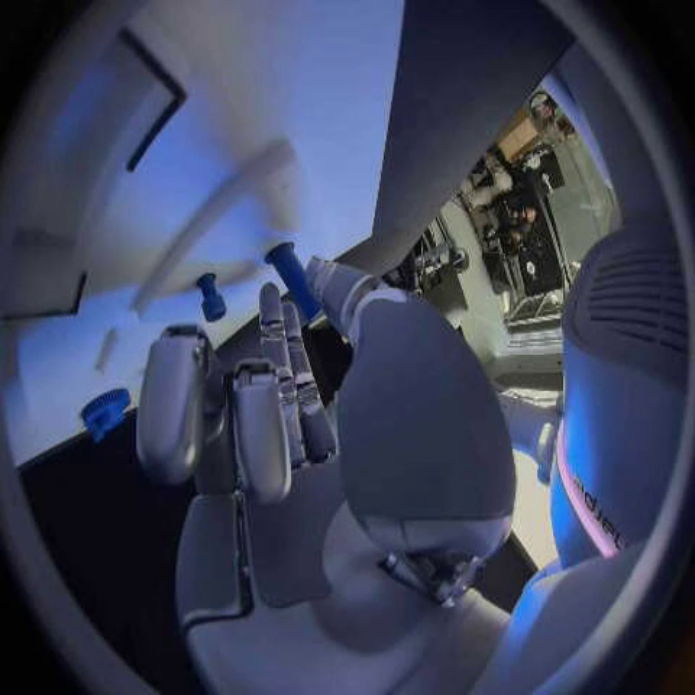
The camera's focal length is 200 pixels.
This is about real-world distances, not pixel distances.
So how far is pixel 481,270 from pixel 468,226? 556 mm
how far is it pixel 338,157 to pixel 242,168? 49 mm
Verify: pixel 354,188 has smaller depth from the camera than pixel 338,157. no
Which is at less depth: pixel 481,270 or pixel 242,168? pixel 242,168
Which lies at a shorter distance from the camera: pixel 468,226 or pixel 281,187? pixel 281,187
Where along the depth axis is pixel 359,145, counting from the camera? 80 mm
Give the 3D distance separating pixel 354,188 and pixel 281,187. 56 mm
